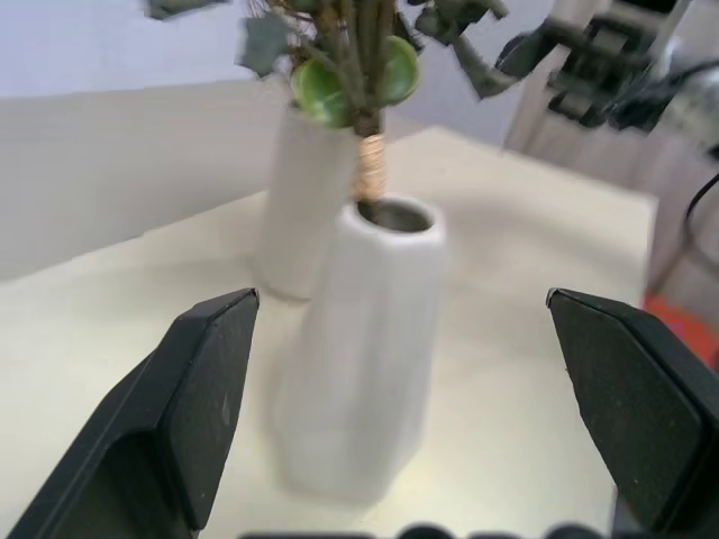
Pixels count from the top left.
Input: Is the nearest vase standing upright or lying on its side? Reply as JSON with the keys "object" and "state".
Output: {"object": "nearest vase", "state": "upright"}
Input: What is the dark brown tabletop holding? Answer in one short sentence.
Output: The tabletop is actually a pale cream colour, and it holds white vases with a leafy stem.
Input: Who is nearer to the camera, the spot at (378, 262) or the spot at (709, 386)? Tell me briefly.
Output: Closer: the spot at (709, 386)
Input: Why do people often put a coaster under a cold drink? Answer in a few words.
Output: To protect the table from moisture.
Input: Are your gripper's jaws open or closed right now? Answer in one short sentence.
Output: My gripper is open, with a wide gap between its two jaws.
